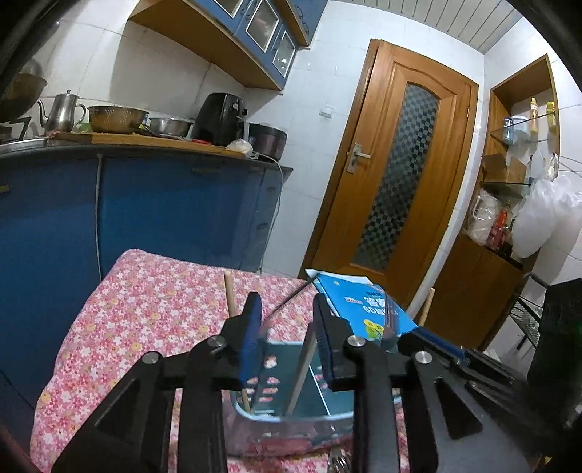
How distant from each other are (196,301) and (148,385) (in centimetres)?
28.1

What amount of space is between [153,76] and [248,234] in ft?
3.251

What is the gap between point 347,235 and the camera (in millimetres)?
1380

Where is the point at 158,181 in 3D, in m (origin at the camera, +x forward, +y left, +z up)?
(0.480, 0.333, 0.154)

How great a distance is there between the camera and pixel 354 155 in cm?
122.2

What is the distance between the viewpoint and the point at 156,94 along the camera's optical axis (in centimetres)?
74.1

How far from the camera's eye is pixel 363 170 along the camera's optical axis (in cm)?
124.6

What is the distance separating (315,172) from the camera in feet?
4.695

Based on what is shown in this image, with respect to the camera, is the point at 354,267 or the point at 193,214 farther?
the point at 354,267

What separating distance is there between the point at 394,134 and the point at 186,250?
129.7 centimetres

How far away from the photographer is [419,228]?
1.303 metres

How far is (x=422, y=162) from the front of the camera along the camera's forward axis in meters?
1.185

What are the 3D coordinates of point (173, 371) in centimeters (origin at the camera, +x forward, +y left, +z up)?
(6.5, 4.4, -4.8)

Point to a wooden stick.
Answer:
[302, 371]

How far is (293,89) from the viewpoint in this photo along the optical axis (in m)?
1.305

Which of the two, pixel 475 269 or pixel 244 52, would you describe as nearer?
pixel 244 52

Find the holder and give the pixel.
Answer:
[284, 368]

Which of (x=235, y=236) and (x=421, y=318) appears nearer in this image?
(x=421, y=318)

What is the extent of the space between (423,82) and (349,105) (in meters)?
0.575
